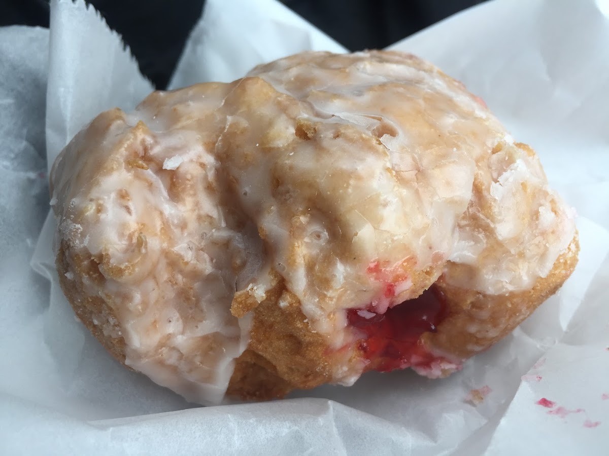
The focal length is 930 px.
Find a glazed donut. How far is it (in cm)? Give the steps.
Location: (307, 226)
Edge pixels: (58, 240), (570, 212)
Apparent size = √((570 − 58)² + (240 − 212)²) = 513 px
Actual size ≈ 10.0 cm
Depth = focal length × actual size ÷ apparent size = 930 × 10.0 ÷ 513 = 18.1 cm
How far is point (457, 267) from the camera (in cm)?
18.3
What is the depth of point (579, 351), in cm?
19.3
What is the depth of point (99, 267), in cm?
17.3
